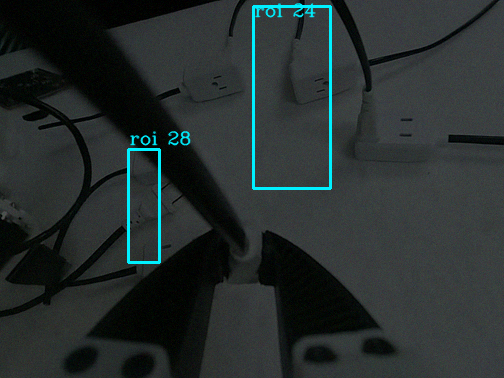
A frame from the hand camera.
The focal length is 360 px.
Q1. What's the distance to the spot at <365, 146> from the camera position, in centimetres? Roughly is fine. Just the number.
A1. 24

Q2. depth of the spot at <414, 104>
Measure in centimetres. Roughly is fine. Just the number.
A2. 26

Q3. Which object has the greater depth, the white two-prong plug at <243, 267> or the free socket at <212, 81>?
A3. free socket

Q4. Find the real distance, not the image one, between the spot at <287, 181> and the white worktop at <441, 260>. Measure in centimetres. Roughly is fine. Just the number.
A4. 11

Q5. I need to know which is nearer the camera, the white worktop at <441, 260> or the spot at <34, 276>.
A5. white worktop at <441, 260>

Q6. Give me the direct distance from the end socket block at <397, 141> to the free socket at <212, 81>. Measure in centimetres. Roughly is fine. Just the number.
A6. 15

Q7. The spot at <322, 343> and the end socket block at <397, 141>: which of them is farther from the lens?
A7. end socket block at <397, 141>

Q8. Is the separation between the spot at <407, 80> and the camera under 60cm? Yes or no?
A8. Yes

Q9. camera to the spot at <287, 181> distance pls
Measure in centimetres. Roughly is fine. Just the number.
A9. 26

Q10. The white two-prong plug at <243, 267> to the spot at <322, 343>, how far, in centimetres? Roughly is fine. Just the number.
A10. 5

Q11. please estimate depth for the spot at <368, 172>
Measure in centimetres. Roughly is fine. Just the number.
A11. 24

